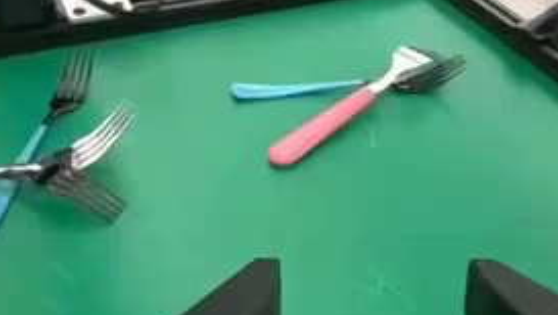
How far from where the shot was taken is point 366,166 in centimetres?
42.3

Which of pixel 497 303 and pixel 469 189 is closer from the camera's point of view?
pixel 497 303

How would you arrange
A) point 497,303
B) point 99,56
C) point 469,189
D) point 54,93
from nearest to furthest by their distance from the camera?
point 497,303 < point 469,189 < point 54,93 < point 99,56

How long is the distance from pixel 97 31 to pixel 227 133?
0.550ft

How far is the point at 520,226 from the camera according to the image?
382 millimetres

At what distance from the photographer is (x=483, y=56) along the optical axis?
1.763 ft

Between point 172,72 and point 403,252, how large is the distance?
0.24 m

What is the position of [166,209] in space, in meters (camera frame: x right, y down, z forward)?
(-0.065, 0.030, 0.389)

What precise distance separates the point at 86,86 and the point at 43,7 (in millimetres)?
85

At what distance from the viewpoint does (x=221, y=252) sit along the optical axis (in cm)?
36.3

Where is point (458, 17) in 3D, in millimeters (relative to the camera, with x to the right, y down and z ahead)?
(161, -125, 588)

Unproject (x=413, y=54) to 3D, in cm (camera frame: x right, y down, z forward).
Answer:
(10.1, -7.7, 49.5)

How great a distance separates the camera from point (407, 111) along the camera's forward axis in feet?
1.55

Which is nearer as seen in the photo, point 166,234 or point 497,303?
point 497,303

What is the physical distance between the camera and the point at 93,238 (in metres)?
0.37

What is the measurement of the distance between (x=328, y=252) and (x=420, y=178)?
89 millimetres

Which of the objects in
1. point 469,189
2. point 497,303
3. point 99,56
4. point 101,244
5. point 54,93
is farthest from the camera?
point 99,56

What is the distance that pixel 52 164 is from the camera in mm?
392

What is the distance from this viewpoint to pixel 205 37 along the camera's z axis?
0.55 meters

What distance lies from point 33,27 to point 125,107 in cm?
11.9

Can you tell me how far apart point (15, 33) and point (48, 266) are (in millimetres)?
235

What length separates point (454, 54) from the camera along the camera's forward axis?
1.769 ft

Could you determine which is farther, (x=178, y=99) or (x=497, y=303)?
(x=178, y=99)
